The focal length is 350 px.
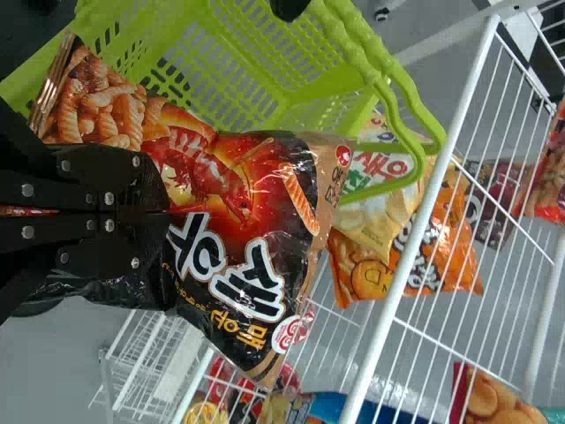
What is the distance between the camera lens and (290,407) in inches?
19.33

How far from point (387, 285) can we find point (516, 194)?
22.5 cm

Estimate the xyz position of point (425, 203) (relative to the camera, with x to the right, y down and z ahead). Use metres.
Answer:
(0.124, -0.006, 0.309)

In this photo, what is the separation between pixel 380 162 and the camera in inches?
20.71

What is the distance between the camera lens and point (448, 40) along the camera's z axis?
43.8 centimetres

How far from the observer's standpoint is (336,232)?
582 mm

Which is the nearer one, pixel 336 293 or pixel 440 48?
pixel 440 48

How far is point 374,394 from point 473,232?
1.104 ft

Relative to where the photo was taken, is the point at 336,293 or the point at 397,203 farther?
the point at 336,293

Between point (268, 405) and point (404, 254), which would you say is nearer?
point (404, 254)

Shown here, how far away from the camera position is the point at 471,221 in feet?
1.761

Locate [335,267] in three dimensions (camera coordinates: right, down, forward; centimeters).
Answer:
(8.4, 9.7, 58.9)

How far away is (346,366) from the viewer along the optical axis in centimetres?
61.6

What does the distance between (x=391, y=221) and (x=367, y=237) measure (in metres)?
0.039

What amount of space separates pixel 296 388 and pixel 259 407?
0.068 meters

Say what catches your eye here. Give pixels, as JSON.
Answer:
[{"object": "spicy shrimp crackers", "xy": [257, 230]}, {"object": "green basket", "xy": [291, 74]}]

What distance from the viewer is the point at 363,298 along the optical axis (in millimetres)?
569

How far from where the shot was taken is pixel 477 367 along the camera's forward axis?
1.145 ft
